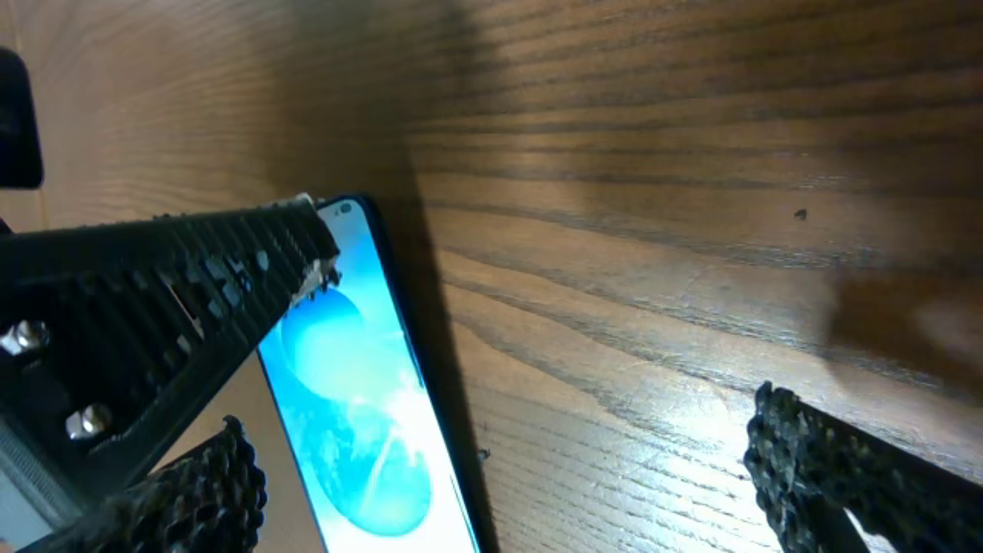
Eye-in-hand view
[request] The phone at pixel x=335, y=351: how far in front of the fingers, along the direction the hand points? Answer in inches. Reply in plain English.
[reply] To be level with the phone at pixel x=335, y=351, the gripper must still advance 3.3 inches.
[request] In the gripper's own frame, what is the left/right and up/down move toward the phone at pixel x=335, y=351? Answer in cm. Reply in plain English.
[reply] Aligning the claw with the phone at pixel x=335, y=351 in the gripper's frame takes 5.6 centimeters to the left and 3.1 centimeters down.
